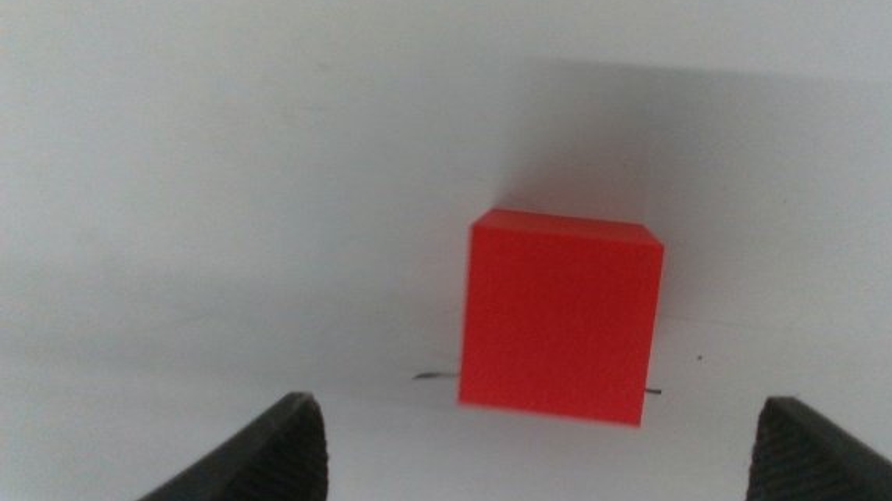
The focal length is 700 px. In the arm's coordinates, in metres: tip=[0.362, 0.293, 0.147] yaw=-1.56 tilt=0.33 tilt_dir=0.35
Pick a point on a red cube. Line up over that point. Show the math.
Red cube: at (563, 272)
Spot straight below the gripper: (547, 383)
Error right in the picture: about 0.004 m
Error up in the picture: about 0.028 m
Picture right, in the arm's axes = (cos(yaw), sin(yaw)) = (cos(-1.56), sin(-1.56)) = (0.011, -1.000)
Picture up, in the arm's axes = (-sin(yaw), cos(yaw)) = (1.000, 0.011)
Move = error right * picture right + error up * picture up = 0.004 * (0.011, -1.000) + 0.028 * (1.000, 0.011) = (0.028, -0.004) m
Target = tip + move = (0.362, 0.293) + (0.028, -0.004) = (0.390, 0.289) m
Distance to move = sqrt(0.028^2 + (-0.004)^2) = 0.028 m
Already lined up (within 0.02 m)? 0.028 >= 0.02, so no
